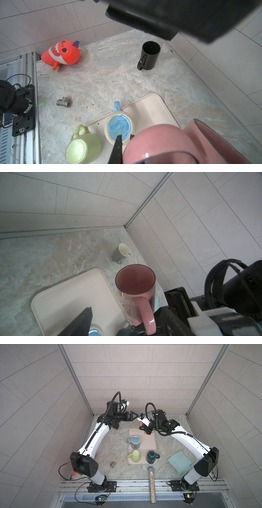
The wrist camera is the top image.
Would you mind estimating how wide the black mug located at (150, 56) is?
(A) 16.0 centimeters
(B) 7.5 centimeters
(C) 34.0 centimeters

(B) 7.5 centimeters

